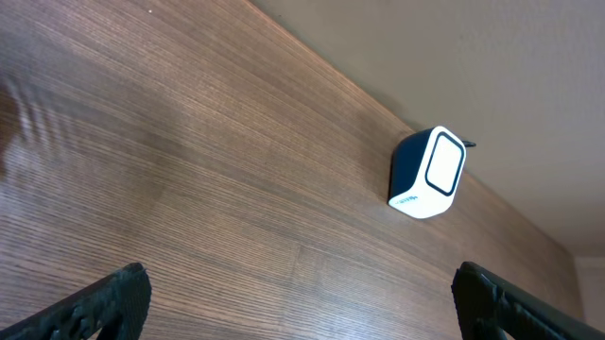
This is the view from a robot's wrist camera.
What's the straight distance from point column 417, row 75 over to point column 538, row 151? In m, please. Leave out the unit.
0.29
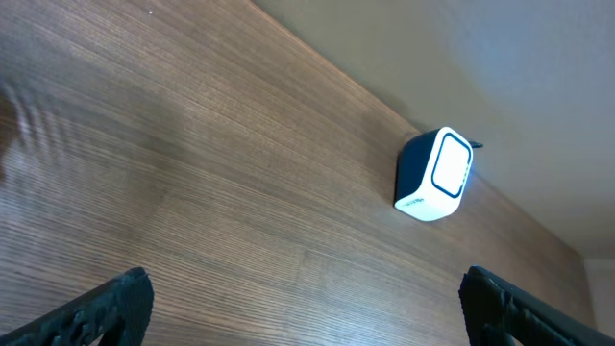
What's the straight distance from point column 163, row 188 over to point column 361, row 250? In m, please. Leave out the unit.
0.25
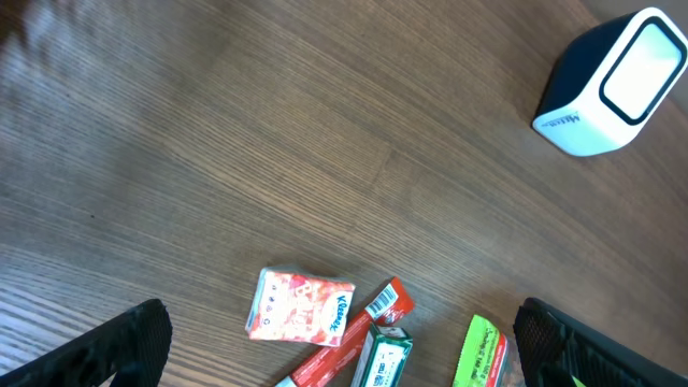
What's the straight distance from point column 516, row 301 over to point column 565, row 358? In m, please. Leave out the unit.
0.34
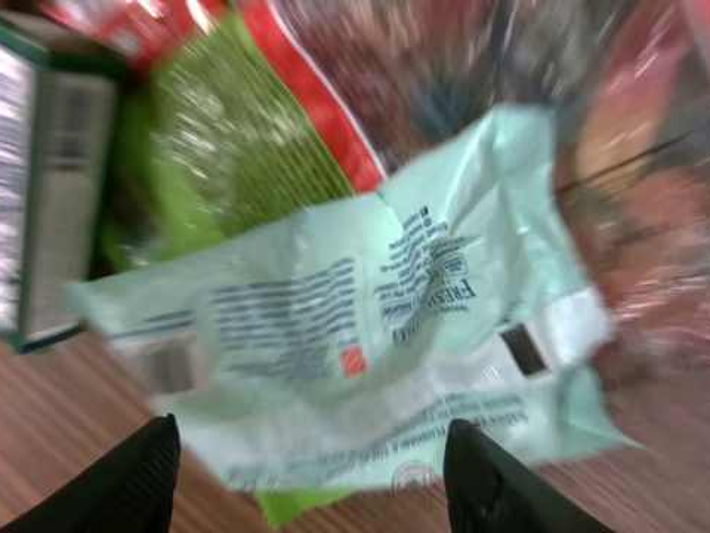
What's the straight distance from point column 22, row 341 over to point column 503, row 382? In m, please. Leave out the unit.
0.14
